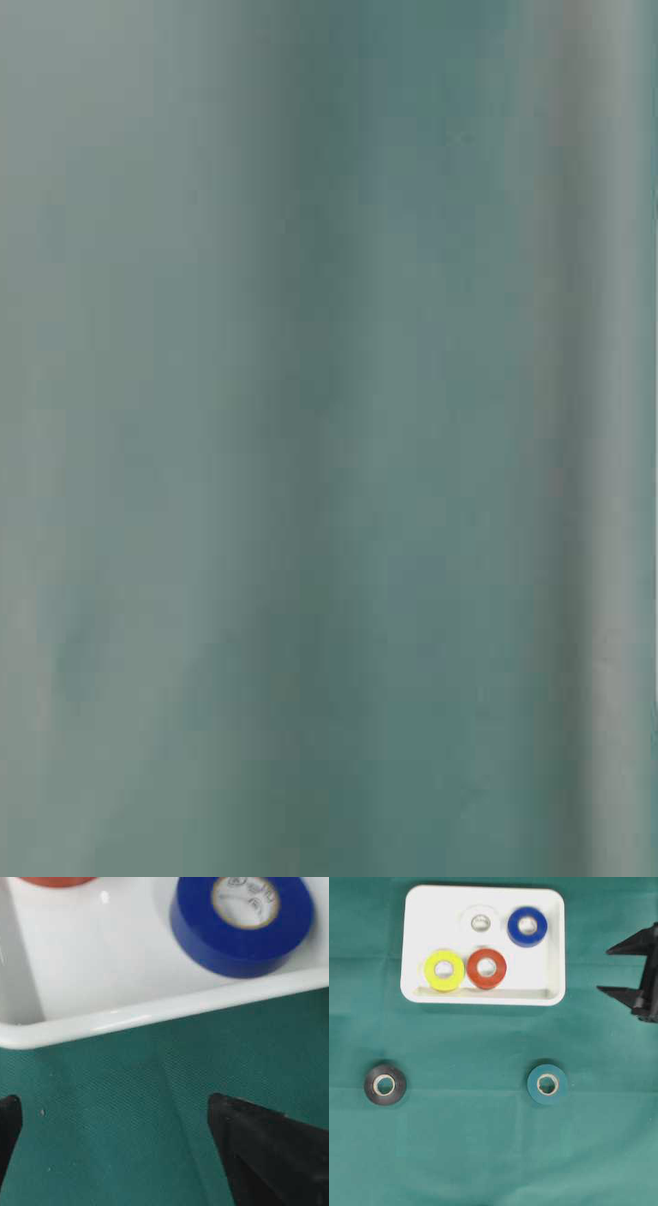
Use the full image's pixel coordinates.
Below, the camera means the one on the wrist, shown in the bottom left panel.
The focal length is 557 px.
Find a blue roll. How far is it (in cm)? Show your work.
Location: (243, 915)
Opposite edges: (171, 927), (310, 927)
Apparent span = 310 - 171 = 139 px
Real span: about 7.3 cm
Distance = focal length * real span / apparent span = 557 * 7.3 / 139 = 29.3 cm
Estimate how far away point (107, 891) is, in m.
0.314
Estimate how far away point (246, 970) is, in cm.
29.3
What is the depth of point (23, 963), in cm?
29.5
